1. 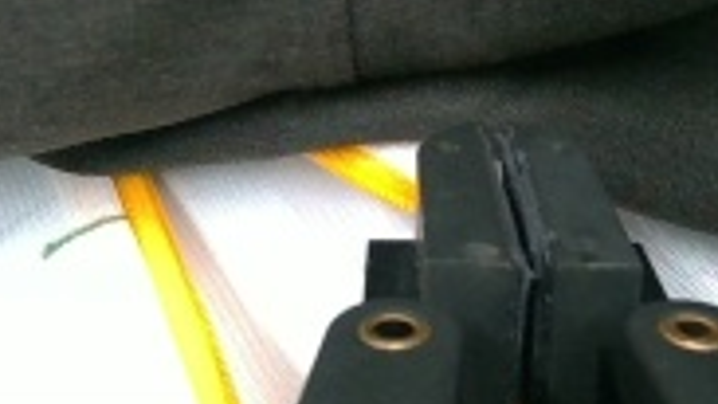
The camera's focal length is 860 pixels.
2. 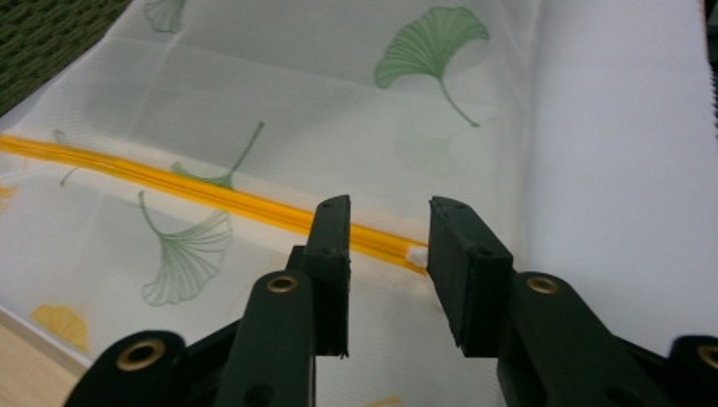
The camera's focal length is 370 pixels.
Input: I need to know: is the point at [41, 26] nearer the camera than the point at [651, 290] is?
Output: No
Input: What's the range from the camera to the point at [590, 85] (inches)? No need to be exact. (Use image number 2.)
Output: Approx. 8 in
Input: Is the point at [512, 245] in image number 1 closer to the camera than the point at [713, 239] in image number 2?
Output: Yes
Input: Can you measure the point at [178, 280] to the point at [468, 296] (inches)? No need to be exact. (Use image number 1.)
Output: Approx. 3 in
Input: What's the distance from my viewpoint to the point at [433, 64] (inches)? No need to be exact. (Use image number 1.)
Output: Approx. 6 in
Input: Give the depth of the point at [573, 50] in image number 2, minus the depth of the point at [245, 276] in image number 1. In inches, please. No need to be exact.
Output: 3 in
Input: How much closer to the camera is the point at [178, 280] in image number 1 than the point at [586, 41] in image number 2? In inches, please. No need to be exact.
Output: 3 in
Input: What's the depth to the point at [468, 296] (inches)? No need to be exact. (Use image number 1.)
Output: Approx. 3 in
